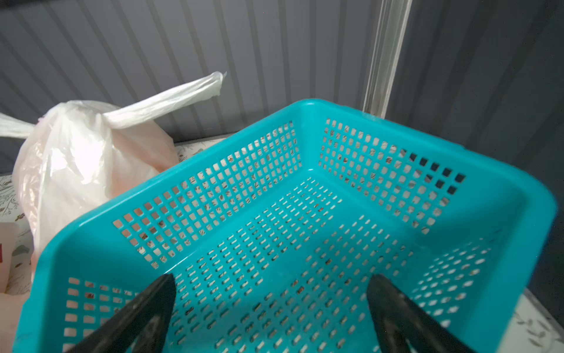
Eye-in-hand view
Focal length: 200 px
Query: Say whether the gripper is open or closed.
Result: It is open.
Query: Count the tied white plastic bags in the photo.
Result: There is one tied white plastic bag.
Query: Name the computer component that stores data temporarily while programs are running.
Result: RAM stores data temporarily while programs are running.
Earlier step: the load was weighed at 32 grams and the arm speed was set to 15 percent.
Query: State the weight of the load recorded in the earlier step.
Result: The load weighed 32 grams.
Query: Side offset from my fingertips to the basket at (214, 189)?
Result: 7.7cm to the left
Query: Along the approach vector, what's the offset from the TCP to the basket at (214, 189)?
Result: Roughly 15.3cm
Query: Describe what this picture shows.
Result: An empty teal plastic basket with perforated sides sits below two dark gripper fingers, with a whitish plastic bag to its left and a grey ribbed panel behind.
